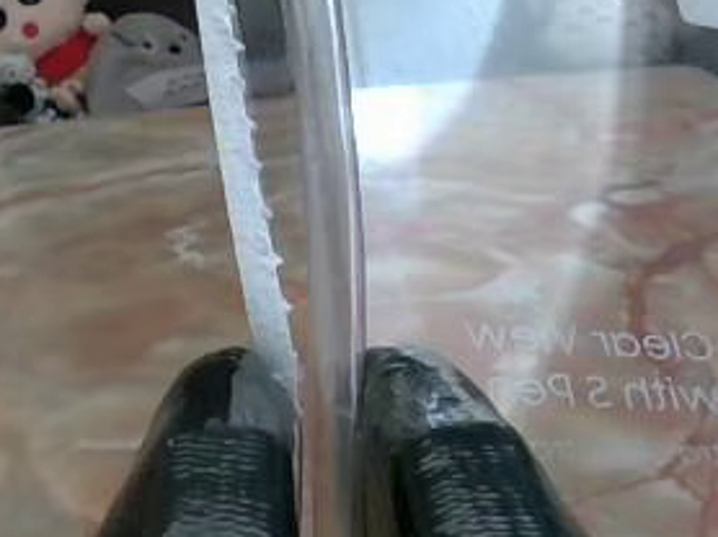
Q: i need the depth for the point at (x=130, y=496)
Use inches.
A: 2.7 in.
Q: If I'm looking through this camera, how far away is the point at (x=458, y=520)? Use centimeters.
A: 6.6 cm.
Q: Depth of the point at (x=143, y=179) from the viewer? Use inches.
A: 27.1 in.
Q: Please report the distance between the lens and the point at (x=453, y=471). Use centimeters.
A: 6.9 cm.
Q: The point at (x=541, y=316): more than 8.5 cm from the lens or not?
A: Yes.
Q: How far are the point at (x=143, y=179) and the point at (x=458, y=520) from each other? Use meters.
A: 0.644 m.
